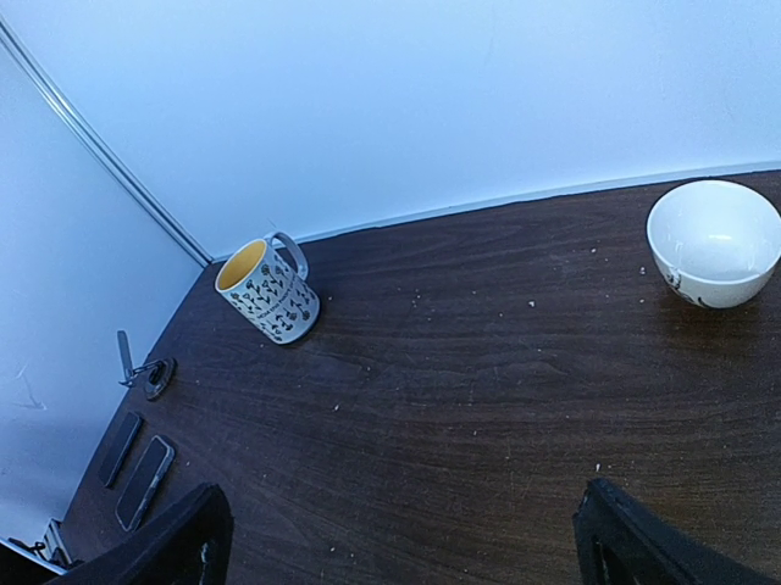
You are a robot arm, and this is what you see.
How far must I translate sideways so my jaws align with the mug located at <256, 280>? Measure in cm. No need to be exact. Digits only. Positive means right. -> -17
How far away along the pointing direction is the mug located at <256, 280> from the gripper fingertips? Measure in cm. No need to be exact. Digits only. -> 37
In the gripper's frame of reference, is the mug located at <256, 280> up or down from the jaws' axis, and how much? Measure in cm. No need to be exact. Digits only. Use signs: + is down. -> 9
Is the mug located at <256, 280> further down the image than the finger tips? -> no
